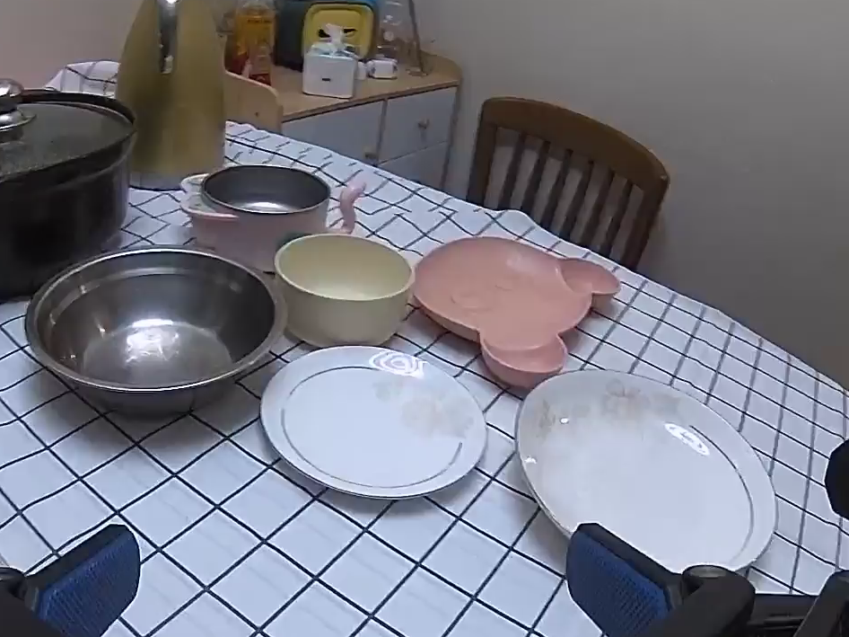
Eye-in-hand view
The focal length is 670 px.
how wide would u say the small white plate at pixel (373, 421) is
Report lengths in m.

0.154 m

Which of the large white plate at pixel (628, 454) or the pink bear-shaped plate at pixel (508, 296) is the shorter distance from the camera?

The large white plate

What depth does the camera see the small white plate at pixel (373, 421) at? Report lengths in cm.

46.9 cm

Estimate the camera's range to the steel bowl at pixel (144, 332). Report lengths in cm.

51.9 cm

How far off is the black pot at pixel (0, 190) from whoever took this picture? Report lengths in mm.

450 mm

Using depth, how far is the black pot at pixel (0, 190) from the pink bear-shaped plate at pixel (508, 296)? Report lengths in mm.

463 mm

